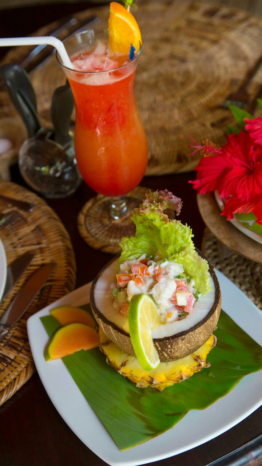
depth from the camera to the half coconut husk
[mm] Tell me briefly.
Roughly 515 mm from the viewpoint.
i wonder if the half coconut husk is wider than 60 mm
Yes.
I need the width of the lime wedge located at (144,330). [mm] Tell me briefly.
Probably around 26 mm.
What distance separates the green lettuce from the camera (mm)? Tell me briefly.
549 mm or so.
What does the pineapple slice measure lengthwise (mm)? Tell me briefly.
It's about 90 mm long.
